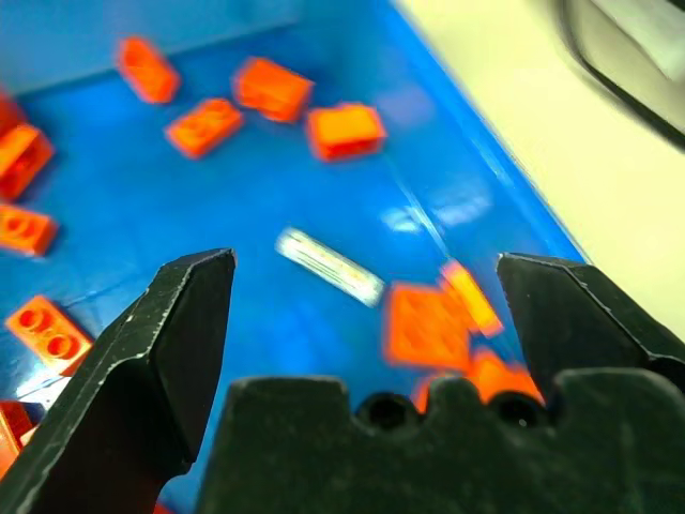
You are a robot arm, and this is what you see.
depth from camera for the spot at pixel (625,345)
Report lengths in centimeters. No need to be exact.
6 centimeters
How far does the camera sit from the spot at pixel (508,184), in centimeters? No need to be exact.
19 centimeters
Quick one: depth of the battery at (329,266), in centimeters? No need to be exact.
19 centimeters
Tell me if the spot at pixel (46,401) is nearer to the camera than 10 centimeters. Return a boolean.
false
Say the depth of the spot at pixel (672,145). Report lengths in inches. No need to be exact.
11 inches
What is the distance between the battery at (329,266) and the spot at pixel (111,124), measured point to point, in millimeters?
129 millimeters
